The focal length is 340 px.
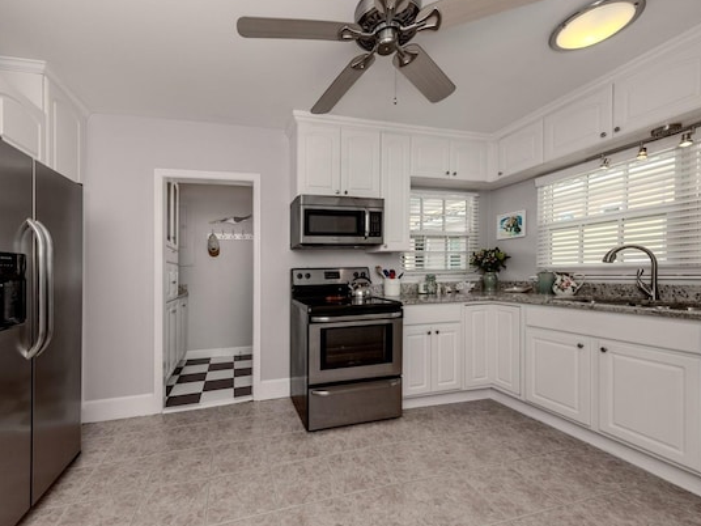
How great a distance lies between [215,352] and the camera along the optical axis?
4.61m

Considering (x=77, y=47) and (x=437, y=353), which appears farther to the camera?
(x=437, y=353)

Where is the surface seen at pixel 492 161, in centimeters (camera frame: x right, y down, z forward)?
(140, -99, 335)

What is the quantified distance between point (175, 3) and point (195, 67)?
549mm

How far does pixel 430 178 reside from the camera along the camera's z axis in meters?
3.25

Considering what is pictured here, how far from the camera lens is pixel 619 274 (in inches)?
101

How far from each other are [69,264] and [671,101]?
357cm

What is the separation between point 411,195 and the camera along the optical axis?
11.6 feet

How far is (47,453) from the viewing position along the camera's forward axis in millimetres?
1723

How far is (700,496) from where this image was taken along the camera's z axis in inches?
65.8

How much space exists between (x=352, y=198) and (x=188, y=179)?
1.46 m

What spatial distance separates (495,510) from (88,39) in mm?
3283

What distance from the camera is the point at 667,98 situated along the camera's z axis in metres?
1.99

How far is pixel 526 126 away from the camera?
297cm

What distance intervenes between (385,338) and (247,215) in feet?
9.77

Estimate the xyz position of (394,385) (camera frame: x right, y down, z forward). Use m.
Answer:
(0.34, 0.95, 2.59)

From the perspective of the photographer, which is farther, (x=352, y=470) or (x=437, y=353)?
(x=437, y=353)

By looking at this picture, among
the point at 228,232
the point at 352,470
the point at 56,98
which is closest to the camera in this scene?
the point at 352,470

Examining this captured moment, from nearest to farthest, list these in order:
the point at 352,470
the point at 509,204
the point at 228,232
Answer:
the point at 352,470
the point at 509,204
the point at 228,232

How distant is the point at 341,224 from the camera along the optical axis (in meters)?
2.88

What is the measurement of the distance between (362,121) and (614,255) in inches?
84.7

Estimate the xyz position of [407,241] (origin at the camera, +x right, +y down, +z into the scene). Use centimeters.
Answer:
(53, -19, 314)
